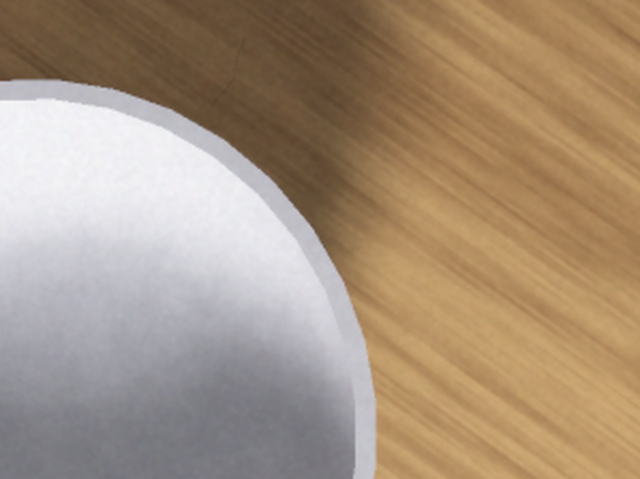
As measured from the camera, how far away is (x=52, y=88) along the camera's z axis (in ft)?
0.58

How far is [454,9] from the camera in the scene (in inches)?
8.08

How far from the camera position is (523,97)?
0.671ft

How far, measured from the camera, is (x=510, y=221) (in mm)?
205

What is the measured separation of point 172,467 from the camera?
0.21 meters

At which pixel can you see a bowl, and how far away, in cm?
(46, 418), 20.7 cm
